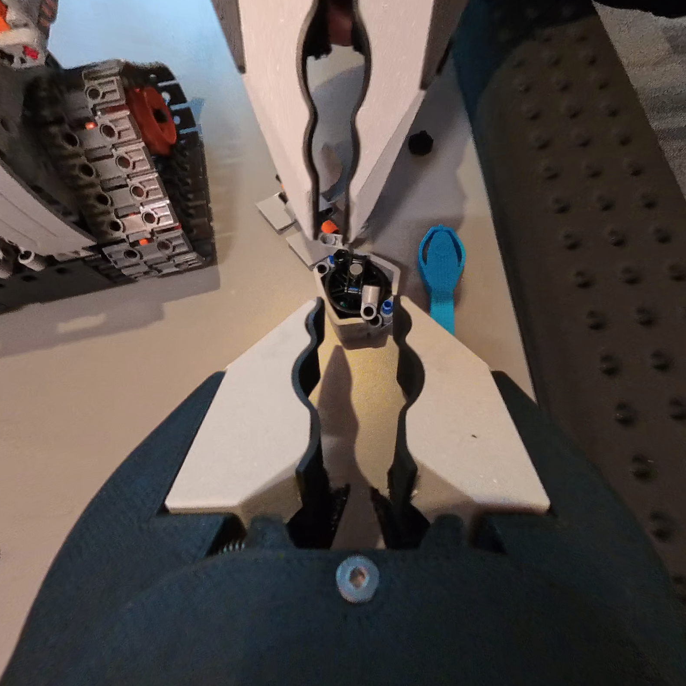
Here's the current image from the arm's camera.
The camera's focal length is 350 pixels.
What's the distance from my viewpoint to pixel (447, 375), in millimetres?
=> It's roughly 91 millimetres from the lens.
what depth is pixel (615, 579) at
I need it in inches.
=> 2.0 inches from the camera.
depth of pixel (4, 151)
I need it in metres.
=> Pixel (4, 151) sits about 0.124 metres away.
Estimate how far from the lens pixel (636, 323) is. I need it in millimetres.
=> The camera is 156 millimetres from pixel (636, 323).
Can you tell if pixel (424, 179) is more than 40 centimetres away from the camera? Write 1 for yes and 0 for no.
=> 0
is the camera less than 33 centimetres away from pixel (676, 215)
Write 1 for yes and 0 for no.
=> 1
